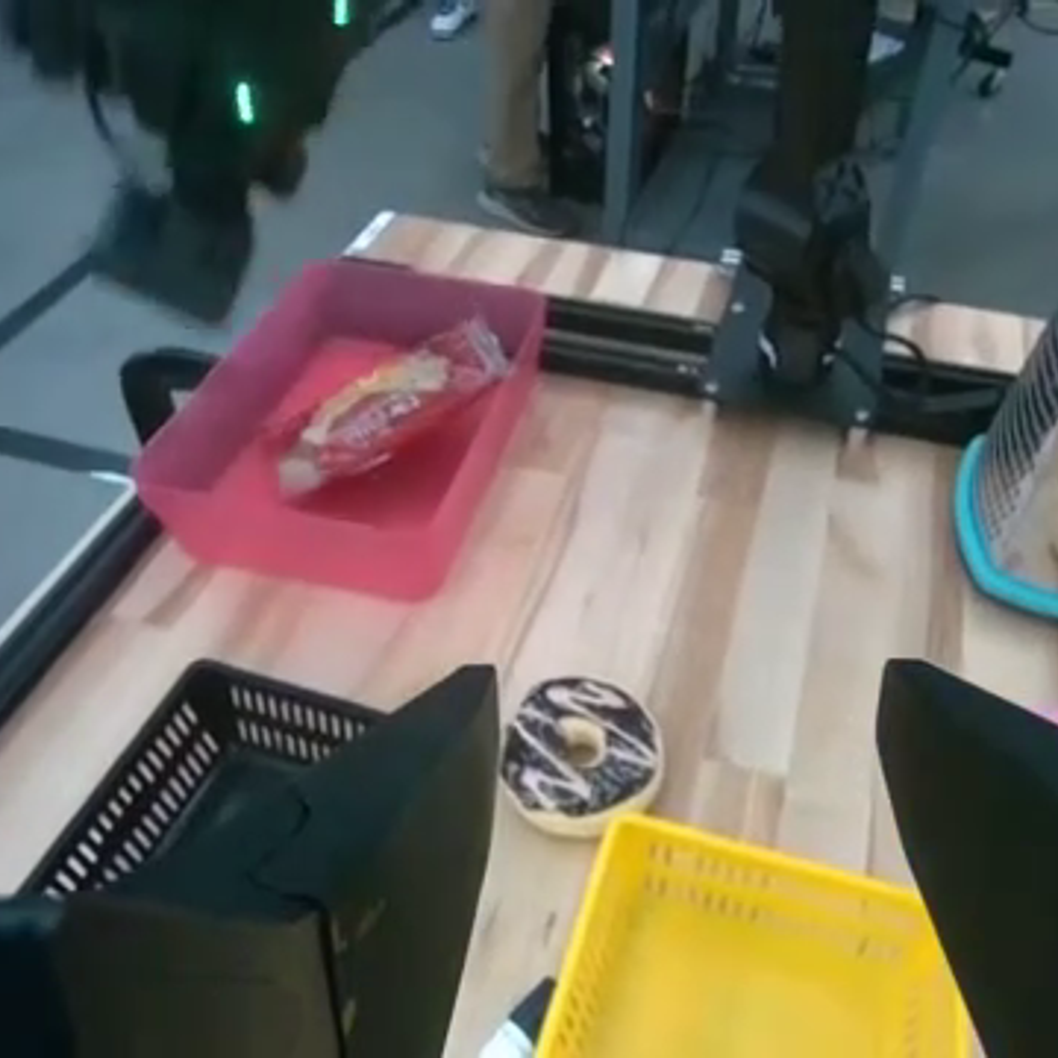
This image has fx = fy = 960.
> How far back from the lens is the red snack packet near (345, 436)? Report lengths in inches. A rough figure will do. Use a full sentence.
The camera sees the red snack packet near (345, 436) at a depth of 25 inches.
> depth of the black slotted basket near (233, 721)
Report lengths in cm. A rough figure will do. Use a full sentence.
The estimated depth of the black slotted basket near (233, 721) from the camera is 48 centimeters.
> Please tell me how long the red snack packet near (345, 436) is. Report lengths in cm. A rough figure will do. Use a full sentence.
Taking its longest dimension, the red snack packet near (345, 436) measures about 18 centimeters.
